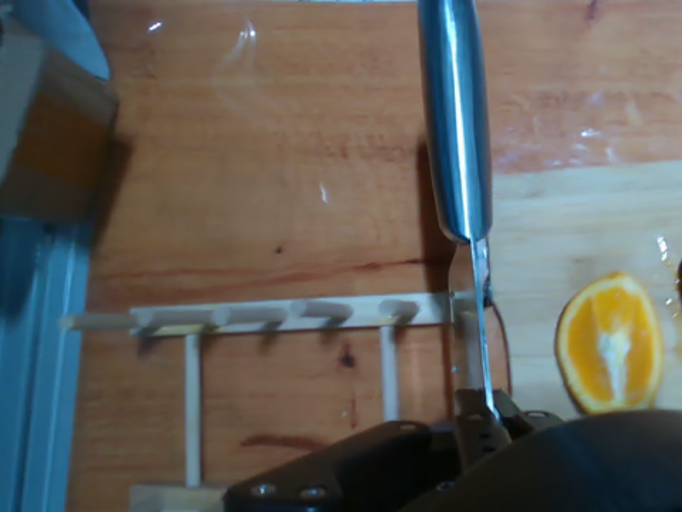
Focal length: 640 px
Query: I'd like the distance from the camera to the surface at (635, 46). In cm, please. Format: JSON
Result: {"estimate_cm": 39.8}
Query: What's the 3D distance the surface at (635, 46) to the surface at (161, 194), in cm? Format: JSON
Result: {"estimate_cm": 33.0}
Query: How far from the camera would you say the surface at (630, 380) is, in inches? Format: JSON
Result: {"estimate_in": 13.0}
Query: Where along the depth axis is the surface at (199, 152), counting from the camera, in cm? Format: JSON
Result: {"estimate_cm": 45.8}
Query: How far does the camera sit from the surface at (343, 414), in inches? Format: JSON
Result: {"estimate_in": 16.3}
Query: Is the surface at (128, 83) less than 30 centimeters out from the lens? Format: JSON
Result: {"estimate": false}
